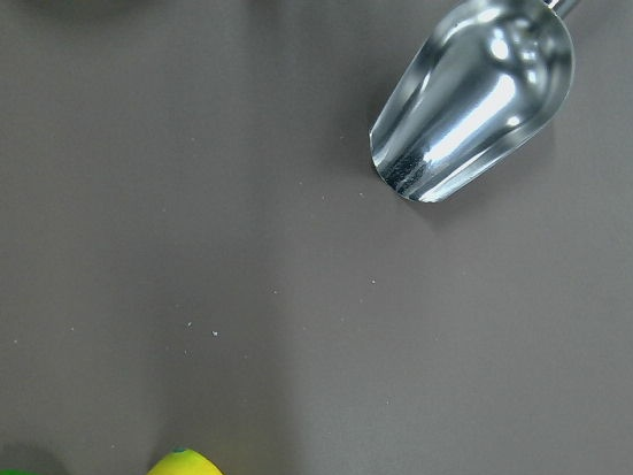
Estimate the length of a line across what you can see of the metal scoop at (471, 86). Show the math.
Actual size ≈ 9.6 cm
Opposite edges: (420, 48), (536, 133)
Apparent size = √((536 − 420)² + (133 − 48)²) = 144 px
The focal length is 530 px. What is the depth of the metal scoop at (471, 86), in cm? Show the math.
Depth = focal length × actual size ÷ apparent size = 530 × 9.6 ÷ 144 = 35.3 cm
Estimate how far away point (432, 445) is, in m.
0.380
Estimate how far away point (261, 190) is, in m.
0.381
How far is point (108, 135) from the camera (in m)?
0.379
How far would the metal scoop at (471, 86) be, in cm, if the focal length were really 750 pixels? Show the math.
Depth = focal length × actual size ÷ apparent size = 750 × 9.6 ÷ 144 = 50.0 cm
